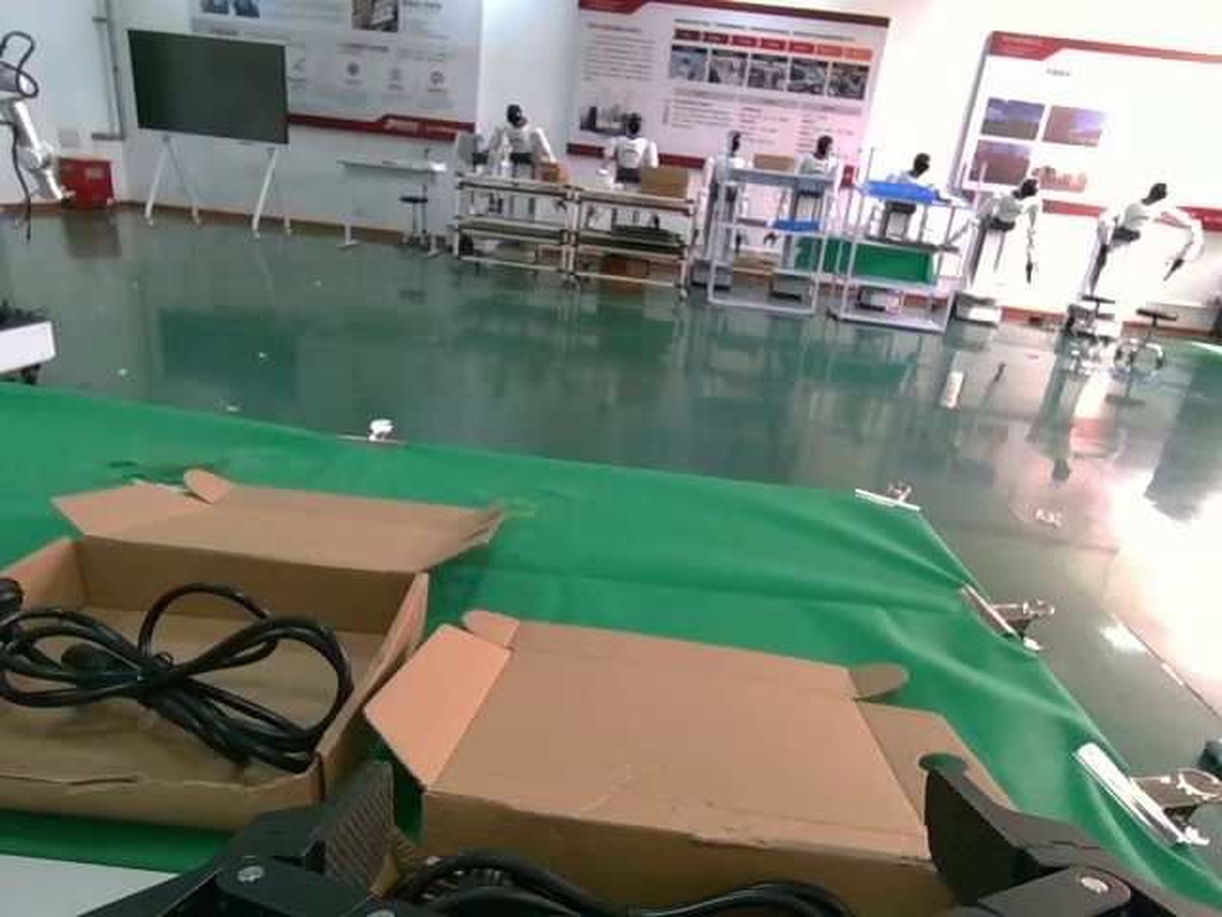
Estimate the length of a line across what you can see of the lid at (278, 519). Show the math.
Actual span ≈ 30.8 cm
Opposite edges: (74, 496), (483, 543)
Span in the image = √((483 − 74)² + (543 − 496)²) = 412 px
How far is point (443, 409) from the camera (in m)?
3.566
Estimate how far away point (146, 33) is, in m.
6.299
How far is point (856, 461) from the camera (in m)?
3.543
